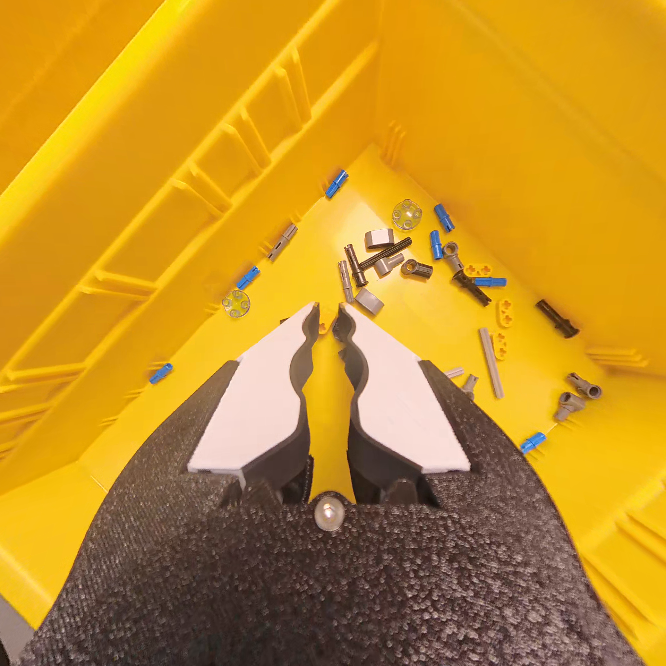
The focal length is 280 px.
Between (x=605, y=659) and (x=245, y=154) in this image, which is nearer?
(x=605, y=659)

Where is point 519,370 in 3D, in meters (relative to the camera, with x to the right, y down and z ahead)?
(0.104, 0.021, 0.155)

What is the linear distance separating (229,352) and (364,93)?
145 mm

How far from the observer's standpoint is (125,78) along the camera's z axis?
63 mm

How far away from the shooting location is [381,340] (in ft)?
0.347

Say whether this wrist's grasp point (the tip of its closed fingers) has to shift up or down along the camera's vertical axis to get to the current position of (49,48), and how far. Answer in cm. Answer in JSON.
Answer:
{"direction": "up", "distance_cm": 7.4}

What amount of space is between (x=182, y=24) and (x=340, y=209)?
0.104 metres

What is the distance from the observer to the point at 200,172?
9.2 cm

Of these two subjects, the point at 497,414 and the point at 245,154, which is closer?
the point at 245,154

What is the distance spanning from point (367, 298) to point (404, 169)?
76 millimetres

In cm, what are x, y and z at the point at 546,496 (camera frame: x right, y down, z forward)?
(4.5, 3.4, 5.8)

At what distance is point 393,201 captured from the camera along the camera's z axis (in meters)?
0.158

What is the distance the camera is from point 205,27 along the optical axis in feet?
0.218

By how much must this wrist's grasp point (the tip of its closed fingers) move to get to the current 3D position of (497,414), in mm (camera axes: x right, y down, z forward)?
(92, 60, 4)

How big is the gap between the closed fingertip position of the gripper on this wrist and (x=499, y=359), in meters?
0.097

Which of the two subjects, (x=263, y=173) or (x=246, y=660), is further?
(x=263, y=173)

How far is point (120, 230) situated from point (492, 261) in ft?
0.558

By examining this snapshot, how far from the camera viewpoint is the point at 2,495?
0.455ft

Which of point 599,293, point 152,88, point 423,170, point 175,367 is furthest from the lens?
point 175,367

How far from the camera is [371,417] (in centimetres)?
7.5

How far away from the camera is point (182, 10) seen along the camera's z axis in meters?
0.062

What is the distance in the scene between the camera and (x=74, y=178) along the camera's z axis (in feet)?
0.227

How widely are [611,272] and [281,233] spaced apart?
15.1 centimetres

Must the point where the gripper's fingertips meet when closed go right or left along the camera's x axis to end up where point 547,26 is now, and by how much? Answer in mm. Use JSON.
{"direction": "right", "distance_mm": 55}

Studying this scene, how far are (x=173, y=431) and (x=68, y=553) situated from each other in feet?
0.475

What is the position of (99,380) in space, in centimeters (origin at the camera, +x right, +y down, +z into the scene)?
(-10.9, 2.2, 13.1)

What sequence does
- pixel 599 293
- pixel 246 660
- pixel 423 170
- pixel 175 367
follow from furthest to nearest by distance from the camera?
pixel 175 367, pixel 423 170, pixel 599 293, pixel 246 660
